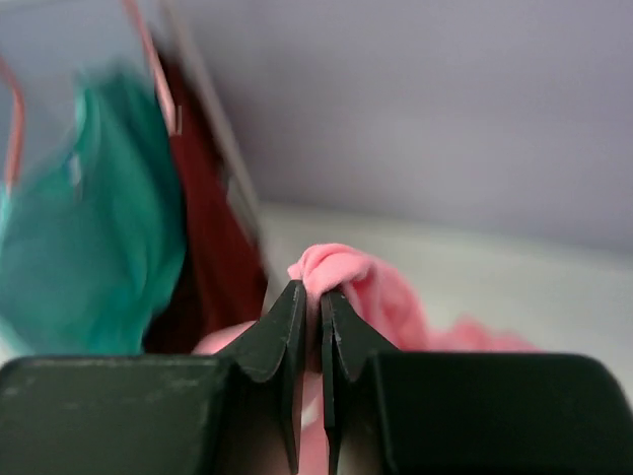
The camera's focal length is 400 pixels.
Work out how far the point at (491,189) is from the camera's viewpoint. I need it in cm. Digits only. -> 54.8
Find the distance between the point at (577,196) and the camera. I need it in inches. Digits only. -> 20.2
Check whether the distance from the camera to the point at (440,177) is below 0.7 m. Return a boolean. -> True
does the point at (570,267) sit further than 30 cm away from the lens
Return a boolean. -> True
